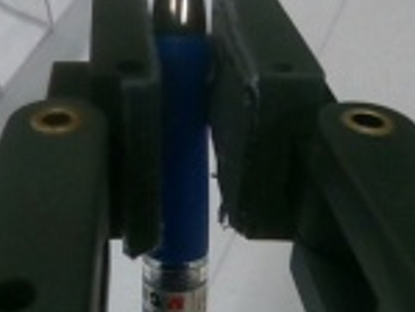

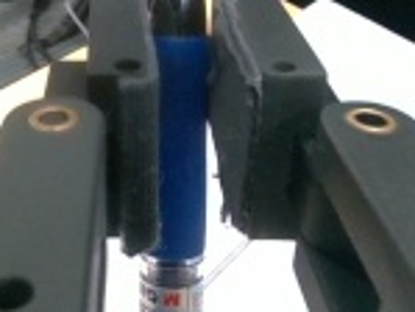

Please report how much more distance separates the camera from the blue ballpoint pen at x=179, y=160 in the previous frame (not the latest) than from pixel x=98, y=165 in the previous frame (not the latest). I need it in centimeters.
3.7 cm.
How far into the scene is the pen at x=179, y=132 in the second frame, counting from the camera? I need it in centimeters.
10.9 cm.
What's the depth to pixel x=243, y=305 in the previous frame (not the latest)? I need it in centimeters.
22.8 cm.
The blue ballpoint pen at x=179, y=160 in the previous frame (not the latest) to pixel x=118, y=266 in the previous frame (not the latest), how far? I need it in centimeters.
13.4 cm.
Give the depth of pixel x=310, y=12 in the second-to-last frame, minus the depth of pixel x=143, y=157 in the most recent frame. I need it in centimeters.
20.8 cm.
